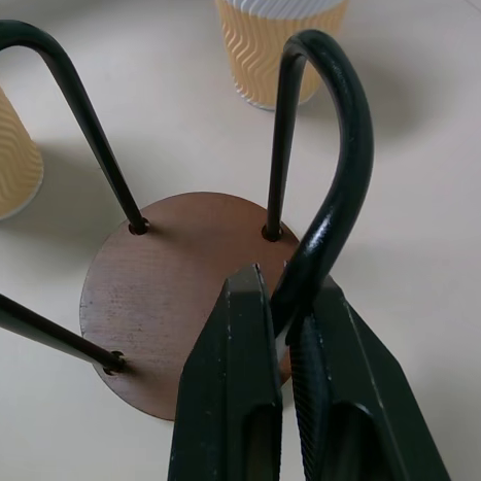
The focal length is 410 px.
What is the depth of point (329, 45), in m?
0.073
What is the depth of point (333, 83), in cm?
7.3
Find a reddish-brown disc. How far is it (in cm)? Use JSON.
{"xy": [172, 297], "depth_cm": 16.8}
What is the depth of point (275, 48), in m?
0.189
